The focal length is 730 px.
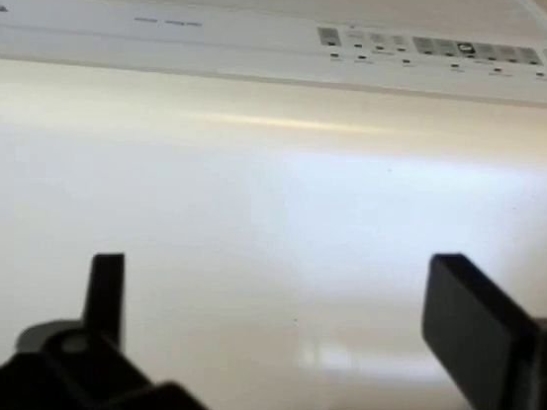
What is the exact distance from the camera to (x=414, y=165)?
47.0 centimetres

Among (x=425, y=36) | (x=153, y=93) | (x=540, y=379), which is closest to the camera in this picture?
(x=540, y=379)

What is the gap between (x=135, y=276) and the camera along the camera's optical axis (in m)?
0.49

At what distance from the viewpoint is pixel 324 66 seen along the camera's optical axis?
0.55m

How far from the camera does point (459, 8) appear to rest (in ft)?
2.36

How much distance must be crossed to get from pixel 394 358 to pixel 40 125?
0.33 meters

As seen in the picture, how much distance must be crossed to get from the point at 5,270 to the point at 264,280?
177 mm

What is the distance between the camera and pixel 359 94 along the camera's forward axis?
18.49 inches

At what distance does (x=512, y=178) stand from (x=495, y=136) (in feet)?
0.10

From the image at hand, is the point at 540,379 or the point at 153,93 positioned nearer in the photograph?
the point at 540,379

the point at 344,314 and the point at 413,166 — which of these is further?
the point at 344,314

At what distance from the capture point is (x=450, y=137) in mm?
473

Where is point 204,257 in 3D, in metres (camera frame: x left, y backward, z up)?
(0.047, -0.486, -0.035)

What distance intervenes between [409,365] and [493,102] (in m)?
0.20

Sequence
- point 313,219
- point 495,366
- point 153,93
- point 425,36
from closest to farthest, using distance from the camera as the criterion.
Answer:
point 495,366 < point 153,93 < point 313,219 < point 425,36

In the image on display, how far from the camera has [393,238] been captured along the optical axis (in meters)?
0.50

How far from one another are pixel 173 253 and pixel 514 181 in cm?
22.0

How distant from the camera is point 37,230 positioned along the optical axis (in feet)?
1.47

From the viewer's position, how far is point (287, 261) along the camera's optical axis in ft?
1.64

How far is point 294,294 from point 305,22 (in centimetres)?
23.3

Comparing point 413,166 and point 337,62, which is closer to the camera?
point 413,166

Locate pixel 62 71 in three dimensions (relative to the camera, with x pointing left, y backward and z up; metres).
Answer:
(0.123, -0.412, 0.079)

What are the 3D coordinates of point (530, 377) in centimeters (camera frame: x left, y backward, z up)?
(-4.0, -12.4, -2.8)
